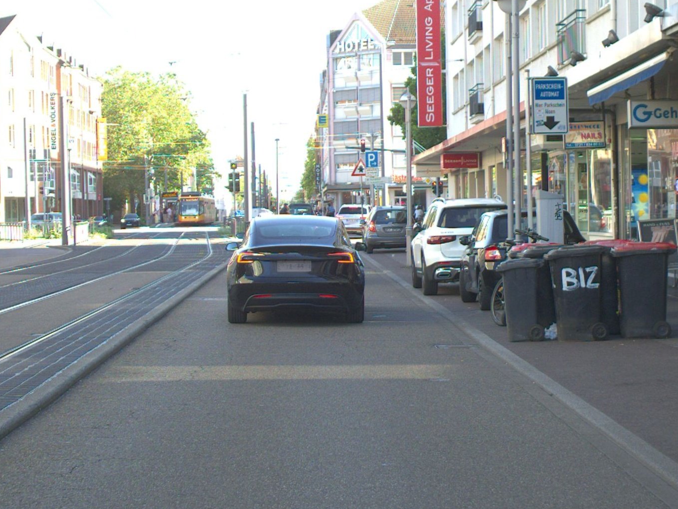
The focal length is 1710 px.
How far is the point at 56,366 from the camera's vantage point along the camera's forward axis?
50.9 ft

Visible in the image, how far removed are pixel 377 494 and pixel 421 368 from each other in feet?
24.0

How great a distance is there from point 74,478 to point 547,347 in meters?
9.27

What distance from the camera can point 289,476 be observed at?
32.1 feet

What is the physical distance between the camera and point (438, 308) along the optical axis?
84.6 ft

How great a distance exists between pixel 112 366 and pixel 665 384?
5395 mm

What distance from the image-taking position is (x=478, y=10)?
6381 centimetres

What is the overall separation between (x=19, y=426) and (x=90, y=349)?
19.6ft

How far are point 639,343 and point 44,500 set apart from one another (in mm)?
10643

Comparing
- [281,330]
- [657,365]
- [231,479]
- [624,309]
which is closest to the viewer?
[231,479]

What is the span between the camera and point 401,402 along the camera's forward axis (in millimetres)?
13401

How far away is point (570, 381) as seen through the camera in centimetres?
1480

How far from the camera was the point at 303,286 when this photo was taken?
863 inches

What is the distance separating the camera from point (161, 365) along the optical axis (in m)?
16.6

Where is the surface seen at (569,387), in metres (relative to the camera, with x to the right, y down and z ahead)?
(1.93, 1.11, 14.37)

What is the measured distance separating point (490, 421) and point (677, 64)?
1050cm

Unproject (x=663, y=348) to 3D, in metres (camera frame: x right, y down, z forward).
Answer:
(3.34, 0.96, 17.61)

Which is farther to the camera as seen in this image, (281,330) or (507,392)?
(281,330)

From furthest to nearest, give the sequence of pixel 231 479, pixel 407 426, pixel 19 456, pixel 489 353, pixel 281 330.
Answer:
pixel 281 330
pixel 489 353
pixel 407 426
pixel 19 456
pixel 231 479

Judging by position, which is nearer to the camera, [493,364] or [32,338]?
[493,364]

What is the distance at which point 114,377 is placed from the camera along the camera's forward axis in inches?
607

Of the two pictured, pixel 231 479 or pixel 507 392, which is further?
pixel 507 392

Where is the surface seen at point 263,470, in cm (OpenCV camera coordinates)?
(-44, 125, 1000)
